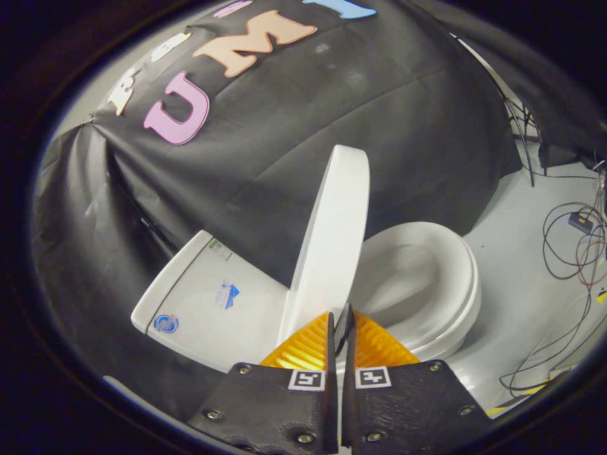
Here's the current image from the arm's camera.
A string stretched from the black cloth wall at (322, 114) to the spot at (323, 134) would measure 7.5 cm.
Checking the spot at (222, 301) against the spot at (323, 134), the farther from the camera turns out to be the spot at (323, 134).
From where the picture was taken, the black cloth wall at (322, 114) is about 53.2 cm away.
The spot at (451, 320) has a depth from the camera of 18.7 cm.
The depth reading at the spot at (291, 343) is 9.6 cm.
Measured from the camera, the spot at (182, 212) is 72.9 cm away.
